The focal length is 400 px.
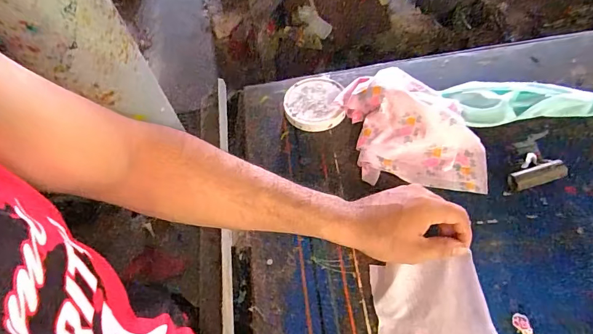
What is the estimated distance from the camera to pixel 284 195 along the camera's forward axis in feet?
1.367

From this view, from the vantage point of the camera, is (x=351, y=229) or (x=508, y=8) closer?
(x=351, y=229)

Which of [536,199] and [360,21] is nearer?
[536,199]

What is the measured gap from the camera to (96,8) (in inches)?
15.76

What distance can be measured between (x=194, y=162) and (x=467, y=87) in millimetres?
404

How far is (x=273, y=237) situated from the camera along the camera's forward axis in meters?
0.499

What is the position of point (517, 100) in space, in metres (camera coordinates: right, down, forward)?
(0.303, -0.091, 0.555)

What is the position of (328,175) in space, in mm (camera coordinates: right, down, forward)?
(43, 12, 537)

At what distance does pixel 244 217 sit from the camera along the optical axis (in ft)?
1.379

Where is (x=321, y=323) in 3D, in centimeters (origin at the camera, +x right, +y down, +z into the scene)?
(2.7, 17.1, 44.2)

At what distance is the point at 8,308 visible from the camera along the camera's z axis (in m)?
0.186

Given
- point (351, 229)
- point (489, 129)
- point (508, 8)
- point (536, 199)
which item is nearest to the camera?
point (351, 229)

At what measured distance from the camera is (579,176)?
0.512 m

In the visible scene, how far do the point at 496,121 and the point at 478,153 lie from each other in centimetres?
5.2

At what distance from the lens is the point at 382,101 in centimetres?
52.5

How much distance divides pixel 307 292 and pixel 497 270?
8.48 inches

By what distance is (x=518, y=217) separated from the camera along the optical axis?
48.7cm

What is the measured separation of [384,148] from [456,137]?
96 mm

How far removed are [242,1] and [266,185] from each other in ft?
6.079

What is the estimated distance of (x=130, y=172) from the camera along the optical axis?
360 mm

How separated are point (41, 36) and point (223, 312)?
13.00 inches

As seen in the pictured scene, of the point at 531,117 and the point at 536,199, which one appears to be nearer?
the point at 536,199

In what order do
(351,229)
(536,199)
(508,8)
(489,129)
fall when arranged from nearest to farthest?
1. (351,229)
2. (536,199)
3. (489,129)
4. (508,8)
